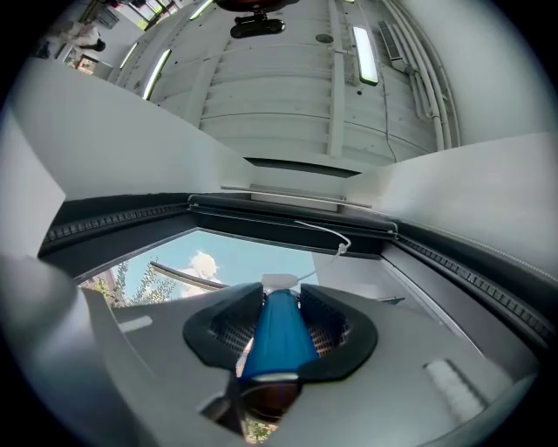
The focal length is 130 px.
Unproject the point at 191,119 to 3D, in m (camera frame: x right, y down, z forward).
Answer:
(-1.095, -1.220, 1.157)

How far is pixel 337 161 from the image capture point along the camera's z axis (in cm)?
106.8

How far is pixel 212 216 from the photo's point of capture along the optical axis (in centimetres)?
37.2

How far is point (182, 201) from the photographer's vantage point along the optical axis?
368 millimetres

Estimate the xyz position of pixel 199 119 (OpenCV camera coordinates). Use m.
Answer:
(-1.059, -1.292, 1.260)

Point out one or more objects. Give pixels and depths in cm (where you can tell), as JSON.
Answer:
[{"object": "roller housing", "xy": [288, 214], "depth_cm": 34.8}, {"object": "blue handle", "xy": [277, 336]}]

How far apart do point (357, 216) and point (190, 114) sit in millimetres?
2003

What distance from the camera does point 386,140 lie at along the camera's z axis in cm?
111.8

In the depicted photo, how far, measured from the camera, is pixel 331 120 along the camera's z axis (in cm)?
106.2

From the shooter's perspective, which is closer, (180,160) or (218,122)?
(180,160)

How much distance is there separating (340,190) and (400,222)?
0.710m

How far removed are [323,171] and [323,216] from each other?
3.100 feet

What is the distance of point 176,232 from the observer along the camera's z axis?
1.067ft

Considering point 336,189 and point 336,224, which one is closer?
point 336,224

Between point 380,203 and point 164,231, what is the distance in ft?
2.630

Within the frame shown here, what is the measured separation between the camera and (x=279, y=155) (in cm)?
111.0

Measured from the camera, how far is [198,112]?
1.204 metres

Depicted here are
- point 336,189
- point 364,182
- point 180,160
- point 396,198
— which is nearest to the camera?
point 180,160
